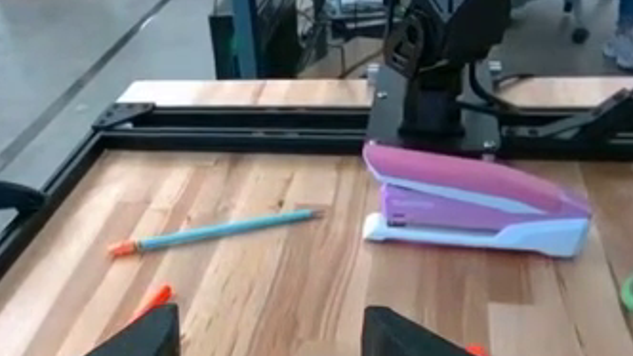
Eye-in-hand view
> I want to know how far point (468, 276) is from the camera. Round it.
19 inches
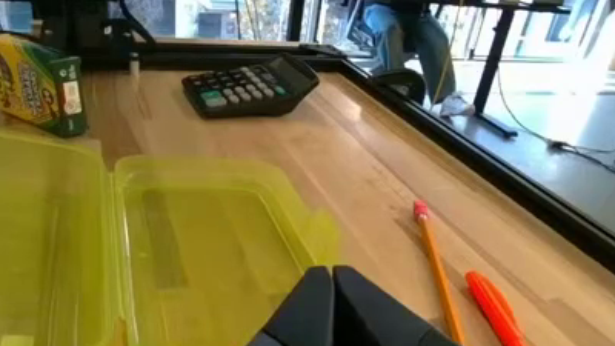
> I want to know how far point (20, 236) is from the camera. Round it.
13 inches
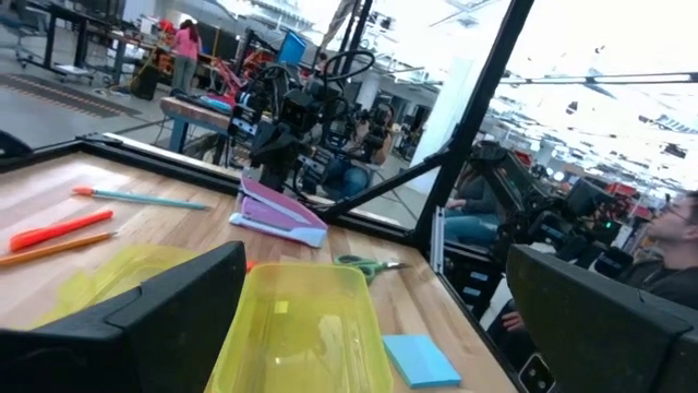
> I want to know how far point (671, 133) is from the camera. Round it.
148 inches
